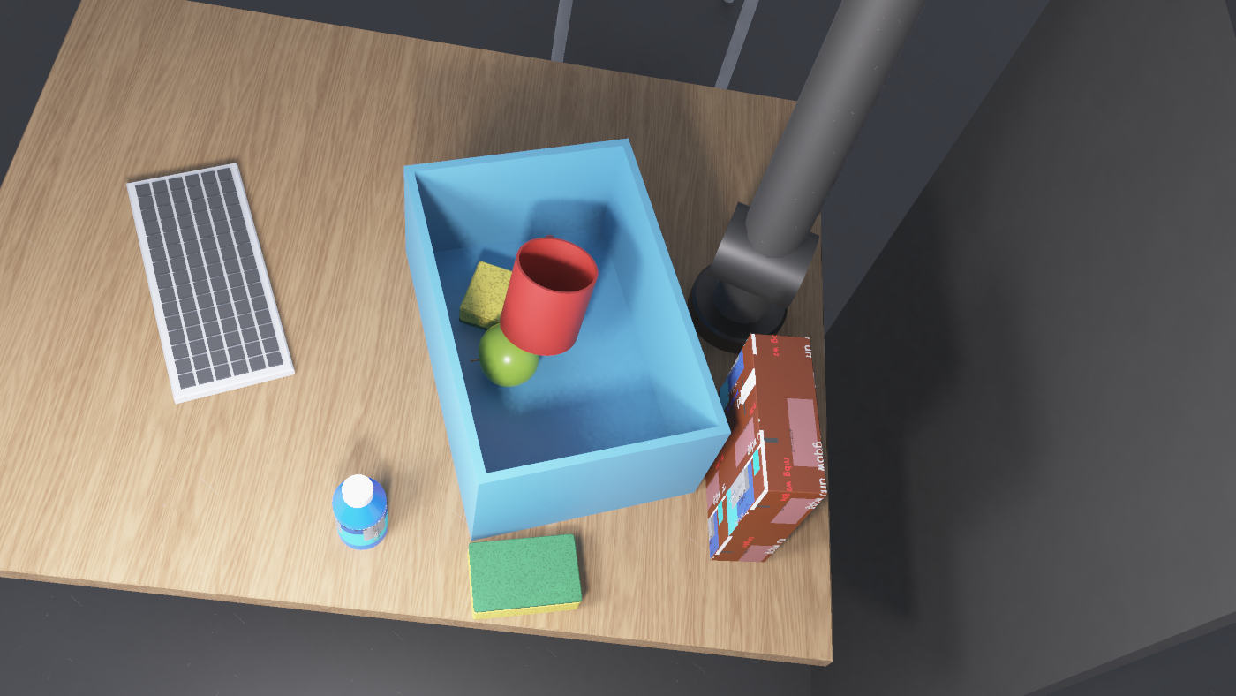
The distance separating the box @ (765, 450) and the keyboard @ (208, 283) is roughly 0.68 m.
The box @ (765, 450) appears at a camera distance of 1.04 m.
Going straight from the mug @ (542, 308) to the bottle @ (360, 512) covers 0.28 m.
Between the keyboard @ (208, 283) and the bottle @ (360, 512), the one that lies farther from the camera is the keyboard.
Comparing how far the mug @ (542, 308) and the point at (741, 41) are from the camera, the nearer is the mug @ (542, 308).
